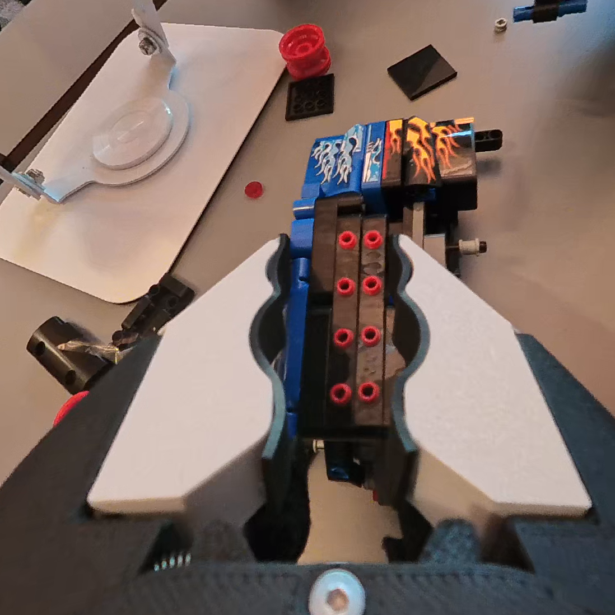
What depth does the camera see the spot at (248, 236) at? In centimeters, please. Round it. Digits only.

27

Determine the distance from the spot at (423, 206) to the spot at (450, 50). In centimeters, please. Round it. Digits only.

17

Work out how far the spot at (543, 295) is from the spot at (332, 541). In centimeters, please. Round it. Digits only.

14

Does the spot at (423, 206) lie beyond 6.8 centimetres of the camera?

yes

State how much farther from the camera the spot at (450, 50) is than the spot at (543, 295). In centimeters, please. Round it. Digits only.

7

